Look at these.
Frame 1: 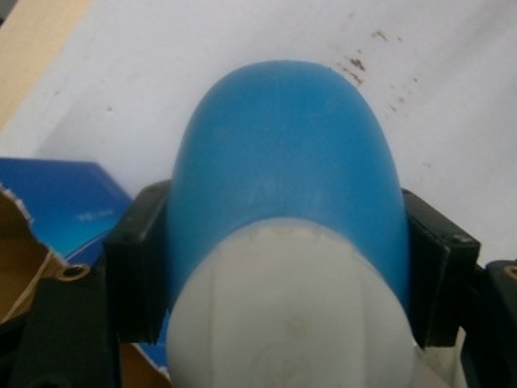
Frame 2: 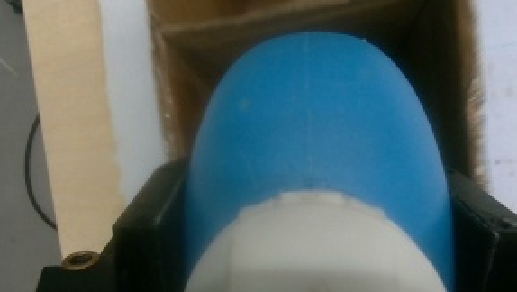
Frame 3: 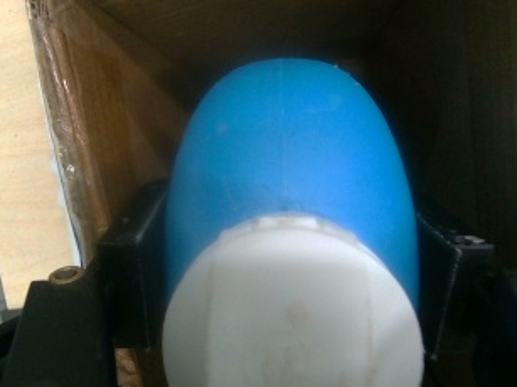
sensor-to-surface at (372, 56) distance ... 19.4 cm.
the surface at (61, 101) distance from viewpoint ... 7.7 cm.
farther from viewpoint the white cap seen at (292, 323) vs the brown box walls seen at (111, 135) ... The brown box walls.
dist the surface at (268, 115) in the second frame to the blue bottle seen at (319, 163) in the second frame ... 1.5 cm.
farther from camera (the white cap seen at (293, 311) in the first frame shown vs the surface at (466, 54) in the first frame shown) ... The surface at (466, 54) in the first frame shown.
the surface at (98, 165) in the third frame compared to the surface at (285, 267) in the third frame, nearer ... The surface at (285, 267) in the third frame.
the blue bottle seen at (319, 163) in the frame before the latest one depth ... 7.2 cm.
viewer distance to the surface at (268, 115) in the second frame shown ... 7.9 cm.
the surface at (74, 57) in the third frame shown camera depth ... 8.0 cm.
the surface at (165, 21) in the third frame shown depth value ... 10.4 cm.
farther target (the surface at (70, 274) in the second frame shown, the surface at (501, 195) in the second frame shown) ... The surface at (501, 195) in the second frame shown.
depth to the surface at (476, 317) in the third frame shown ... 7.7 cm.
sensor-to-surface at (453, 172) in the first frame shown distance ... 34.6 cm.
